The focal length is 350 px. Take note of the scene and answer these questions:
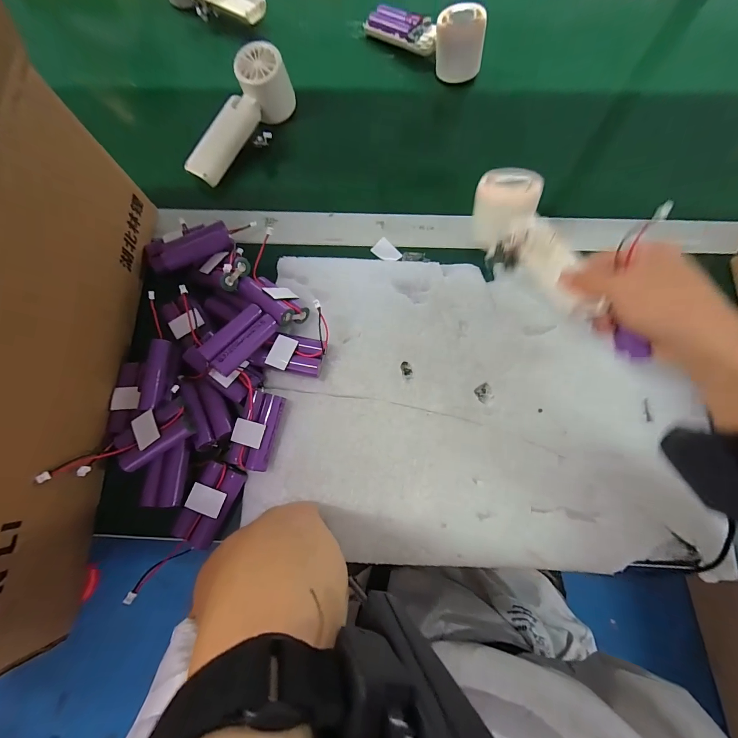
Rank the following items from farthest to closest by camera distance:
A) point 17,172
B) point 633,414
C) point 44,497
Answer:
point 633,414 → point 44,497 → point 17,172

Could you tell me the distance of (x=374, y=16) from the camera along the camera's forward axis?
45.1cm

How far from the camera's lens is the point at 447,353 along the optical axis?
0.334 metres

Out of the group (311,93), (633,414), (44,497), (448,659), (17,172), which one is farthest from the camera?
(311,93)

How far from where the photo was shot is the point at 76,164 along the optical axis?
0.272 meters

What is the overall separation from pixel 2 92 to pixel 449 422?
0.380 metres

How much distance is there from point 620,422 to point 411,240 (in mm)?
270

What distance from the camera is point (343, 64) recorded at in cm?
46.2

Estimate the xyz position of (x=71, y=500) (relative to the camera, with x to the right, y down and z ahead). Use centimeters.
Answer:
(-23.1, 10.2, 27.0)

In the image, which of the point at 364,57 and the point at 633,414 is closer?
the point at 633,414

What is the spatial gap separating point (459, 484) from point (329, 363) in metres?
0.160

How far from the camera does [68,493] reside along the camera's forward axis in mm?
266

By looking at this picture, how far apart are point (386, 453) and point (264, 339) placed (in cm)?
15.1

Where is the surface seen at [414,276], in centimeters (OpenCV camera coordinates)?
(4.6, -9.5, 35.7)

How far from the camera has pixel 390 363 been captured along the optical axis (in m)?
0.335

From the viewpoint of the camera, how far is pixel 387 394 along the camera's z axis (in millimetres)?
325

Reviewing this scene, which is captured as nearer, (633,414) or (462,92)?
(633,414)

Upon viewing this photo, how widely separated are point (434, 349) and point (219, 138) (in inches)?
13.50

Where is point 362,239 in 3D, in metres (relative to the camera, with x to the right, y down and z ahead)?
(-0.007, -0.142, 0.380)

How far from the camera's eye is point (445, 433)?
1.024 feet

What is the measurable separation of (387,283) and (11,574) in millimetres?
362

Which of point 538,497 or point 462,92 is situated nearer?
point 538,497

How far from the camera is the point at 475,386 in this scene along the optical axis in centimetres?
32.7
